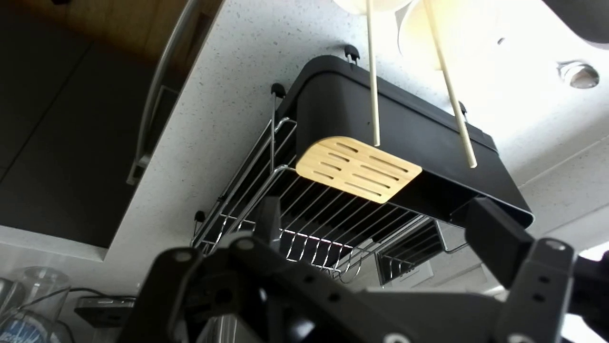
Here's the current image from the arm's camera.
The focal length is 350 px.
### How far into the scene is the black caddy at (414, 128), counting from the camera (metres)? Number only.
0.383

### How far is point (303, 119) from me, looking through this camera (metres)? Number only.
0.345

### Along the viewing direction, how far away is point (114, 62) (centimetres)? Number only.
132.2

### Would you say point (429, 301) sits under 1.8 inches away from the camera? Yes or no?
no

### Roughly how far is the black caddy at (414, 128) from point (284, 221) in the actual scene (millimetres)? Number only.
292

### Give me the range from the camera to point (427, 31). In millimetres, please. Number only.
329

